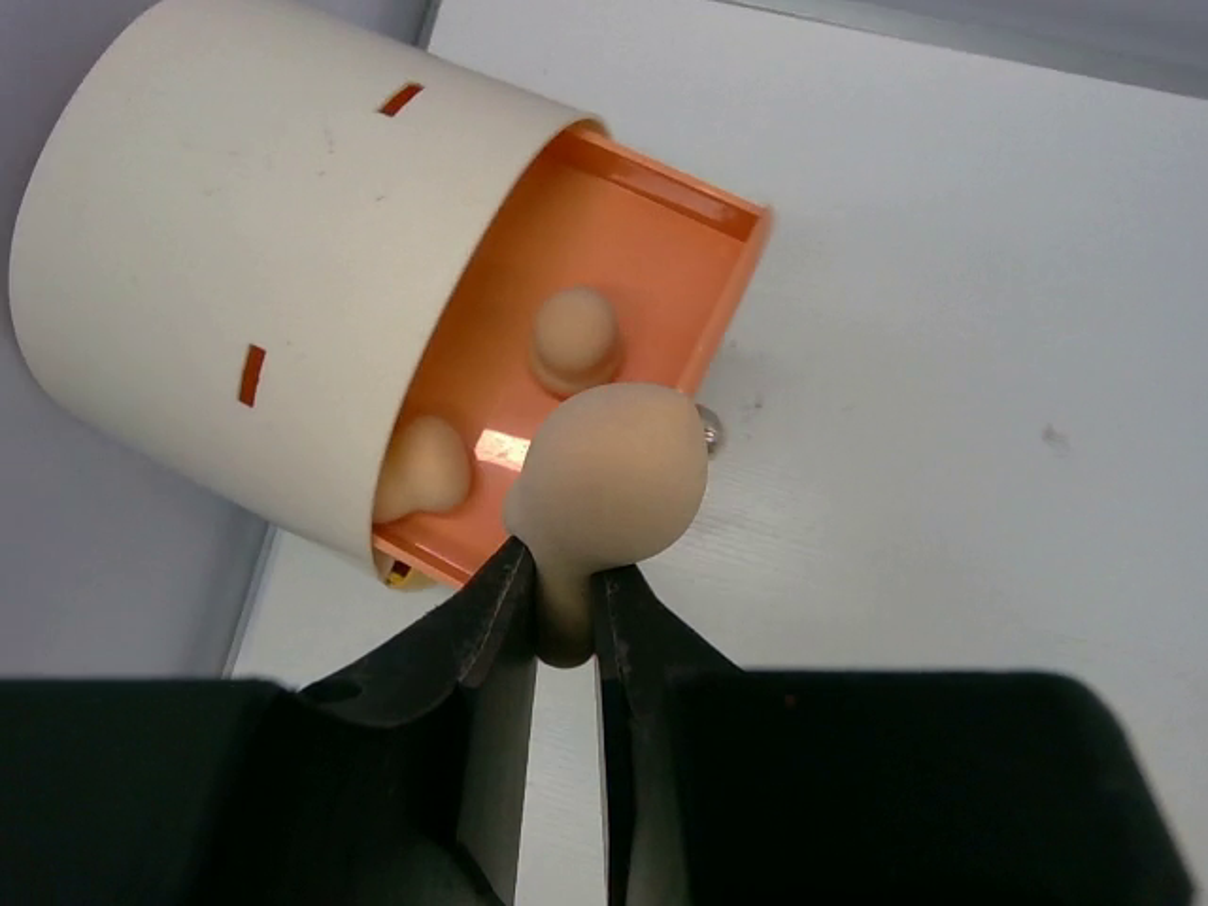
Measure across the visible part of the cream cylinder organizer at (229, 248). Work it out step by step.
Physical size ~ 19.2 cm
Edge pixels: (249, 511), (469, 72)
Size in pixels = sqrt((469 - 249)**2 + (511 - 72)**2) = 491 px
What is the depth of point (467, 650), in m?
0.086
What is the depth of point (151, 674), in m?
0.469
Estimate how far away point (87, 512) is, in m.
0.391
